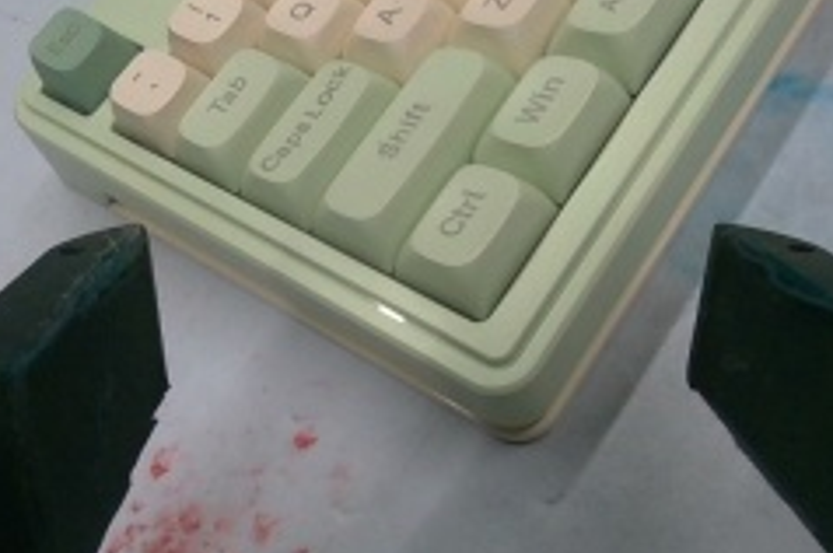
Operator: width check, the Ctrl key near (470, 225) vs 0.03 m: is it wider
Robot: no
